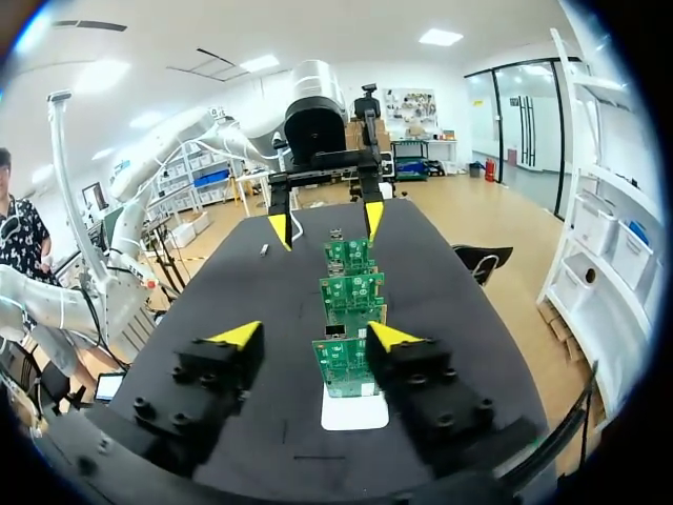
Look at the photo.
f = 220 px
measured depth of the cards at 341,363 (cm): 17
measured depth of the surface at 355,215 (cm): 73
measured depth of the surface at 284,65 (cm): 313
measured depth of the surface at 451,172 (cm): 382
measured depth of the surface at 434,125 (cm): 361
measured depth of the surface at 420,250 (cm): 49
